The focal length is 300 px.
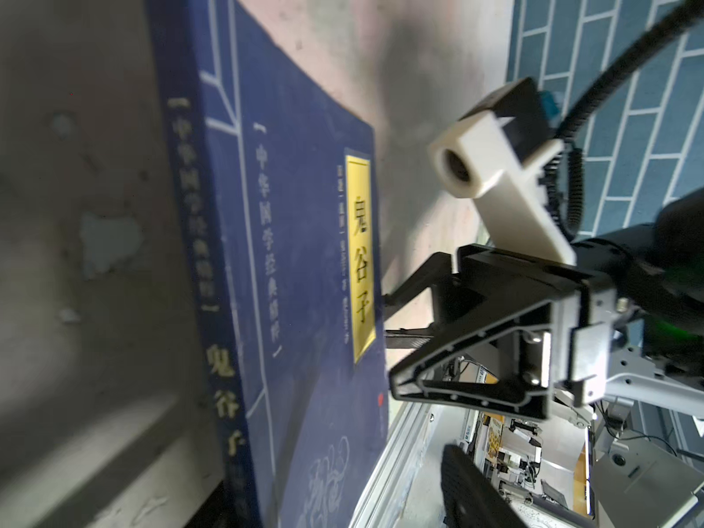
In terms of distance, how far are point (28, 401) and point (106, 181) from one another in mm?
51

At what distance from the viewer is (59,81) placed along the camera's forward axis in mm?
67

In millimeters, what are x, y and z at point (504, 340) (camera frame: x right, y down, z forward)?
(73, 35, 140)

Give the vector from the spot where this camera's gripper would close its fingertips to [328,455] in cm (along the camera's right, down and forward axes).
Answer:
(-0.8, 0.9, 1.7)

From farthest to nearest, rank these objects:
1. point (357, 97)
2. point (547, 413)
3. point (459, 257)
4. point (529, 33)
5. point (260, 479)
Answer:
point (529, 33)
point (459, 257)
point (357, 97)
point (547, 413)
point (260, 479)

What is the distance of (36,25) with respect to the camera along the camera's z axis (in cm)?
6.4

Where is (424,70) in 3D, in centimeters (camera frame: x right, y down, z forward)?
(5.3, -13.0, 22.7)

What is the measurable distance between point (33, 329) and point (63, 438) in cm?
2.8

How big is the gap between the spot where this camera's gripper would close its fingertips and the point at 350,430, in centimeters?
4.1

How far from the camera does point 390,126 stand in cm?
19.4

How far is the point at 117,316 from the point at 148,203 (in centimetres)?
3.0

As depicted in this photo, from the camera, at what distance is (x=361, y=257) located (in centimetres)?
14.1

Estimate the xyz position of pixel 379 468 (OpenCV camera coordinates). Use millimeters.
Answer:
(24, 172, 253)

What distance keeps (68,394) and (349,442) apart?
0.332 ft

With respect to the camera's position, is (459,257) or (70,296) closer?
(70,296)

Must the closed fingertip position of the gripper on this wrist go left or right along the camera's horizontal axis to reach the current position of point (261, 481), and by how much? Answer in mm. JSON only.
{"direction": "left", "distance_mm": 20}

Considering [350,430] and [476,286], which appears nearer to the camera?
[350,430]

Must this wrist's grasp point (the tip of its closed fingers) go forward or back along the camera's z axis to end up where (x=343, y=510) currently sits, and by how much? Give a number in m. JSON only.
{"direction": "forward", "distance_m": 0.034}

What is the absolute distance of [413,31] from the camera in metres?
0.205

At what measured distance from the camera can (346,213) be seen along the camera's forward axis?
4.92 inches

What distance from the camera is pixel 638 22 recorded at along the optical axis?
0.452 metres

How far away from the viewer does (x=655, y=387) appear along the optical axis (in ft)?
0.580

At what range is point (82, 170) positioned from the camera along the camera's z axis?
0.071m

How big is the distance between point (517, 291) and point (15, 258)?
6.54 inches

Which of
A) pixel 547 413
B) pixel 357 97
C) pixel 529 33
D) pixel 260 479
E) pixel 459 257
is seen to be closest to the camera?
pixel 260 479

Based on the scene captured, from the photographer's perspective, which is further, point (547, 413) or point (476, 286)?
point (476, 286)

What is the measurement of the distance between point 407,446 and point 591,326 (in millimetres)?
250
